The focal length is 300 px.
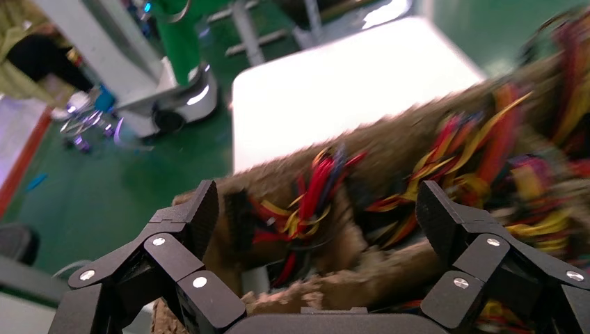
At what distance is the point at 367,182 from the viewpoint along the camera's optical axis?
0.282m

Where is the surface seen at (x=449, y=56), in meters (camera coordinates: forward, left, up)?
(0.732, -0.368, 0.278)

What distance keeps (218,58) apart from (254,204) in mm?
2487

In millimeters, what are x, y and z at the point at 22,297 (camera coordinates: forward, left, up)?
(557, 508, -235)

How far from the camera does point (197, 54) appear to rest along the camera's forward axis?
132.4cm

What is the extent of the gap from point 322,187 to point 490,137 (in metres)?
0.138

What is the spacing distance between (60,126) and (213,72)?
1.386m

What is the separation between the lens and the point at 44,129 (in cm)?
249.4

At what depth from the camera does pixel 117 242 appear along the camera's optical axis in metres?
1.589

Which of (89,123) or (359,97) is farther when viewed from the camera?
(89,123)

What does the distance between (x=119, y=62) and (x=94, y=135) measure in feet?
3.072

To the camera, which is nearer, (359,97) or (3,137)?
(359,97)

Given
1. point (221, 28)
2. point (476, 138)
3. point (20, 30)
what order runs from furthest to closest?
point (221, 28), point (20, 30), point (476, 138)

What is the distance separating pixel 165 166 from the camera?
1.838 m

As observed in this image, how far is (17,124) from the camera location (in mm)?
2292

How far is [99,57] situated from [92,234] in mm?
962

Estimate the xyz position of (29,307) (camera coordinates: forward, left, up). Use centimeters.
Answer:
(55.5, 49.4, -25.2)

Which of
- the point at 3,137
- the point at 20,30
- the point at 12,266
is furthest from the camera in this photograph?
the point at 3,137

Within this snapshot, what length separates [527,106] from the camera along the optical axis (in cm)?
26.6

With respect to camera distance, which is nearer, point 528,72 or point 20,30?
point 528,72

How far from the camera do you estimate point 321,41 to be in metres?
1.354

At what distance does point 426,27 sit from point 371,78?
245mm

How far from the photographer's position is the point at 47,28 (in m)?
1.627
